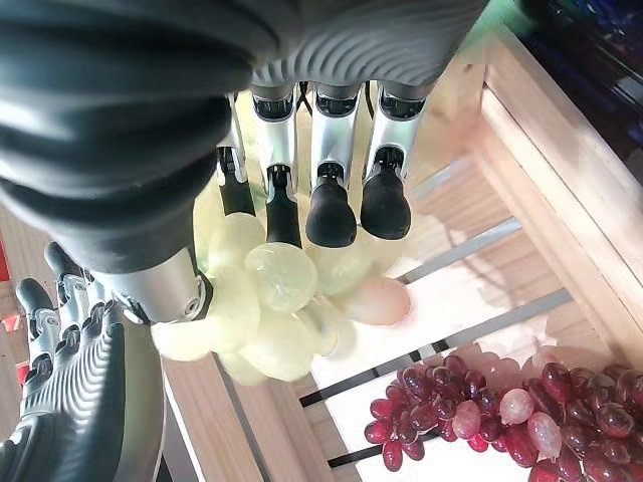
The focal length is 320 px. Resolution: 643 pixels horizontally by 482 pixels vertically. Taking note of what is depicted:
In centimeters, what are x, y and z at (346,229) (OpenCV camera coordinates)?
(1.5, -0.9, 11.3)

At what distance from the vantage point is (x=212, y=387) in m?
0.312

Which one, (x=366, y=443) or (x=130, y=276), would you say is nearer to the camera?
(x=130, y=276)

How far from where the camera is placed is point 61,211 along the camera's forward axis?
0.156ft

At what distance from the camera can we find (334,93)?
0.367 feet

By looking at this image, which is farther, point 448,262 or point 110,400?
point 448,262

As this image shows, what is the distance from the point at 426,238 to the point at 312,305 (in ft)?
0.734

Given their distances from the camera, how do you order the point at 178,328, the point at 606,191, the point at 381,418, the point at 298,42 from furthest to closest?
the point at 381,418 > the point at 606,191 > the point at 178,328 > the point at 298,42

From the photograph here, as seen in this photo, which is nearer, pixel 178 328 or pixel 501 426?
pixel 178 328

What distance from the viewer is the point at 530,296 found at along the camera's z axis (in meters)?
0.277

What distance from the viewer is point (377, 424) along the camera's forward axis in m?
0.301

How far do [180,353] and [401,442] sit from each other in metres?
0.263

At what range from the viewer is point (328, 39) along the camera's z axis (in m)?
0.063

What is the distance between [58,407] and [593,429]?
0.313 meters

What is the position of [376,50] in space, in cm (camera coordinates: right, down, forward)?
(1.6, -4.5, 6.9)

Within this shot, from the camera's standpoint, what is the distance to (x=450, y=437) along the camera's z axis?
0.871ft

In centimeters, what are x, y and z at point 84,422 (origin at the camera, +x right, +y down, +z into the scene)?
(-9.7, 7.4, 14.0)

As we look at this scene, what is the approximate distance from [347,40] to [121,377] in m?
0.157

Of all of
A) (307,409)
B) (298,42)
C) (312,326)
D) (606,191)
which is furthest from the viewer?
(307,409)

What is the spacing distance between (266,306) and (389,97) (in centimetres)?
8.3

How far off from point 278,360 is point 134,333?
7.7 cm

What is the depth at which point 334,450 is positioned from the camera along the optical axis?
36.5cm

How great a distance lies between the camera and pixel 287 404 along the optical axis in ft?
1.237
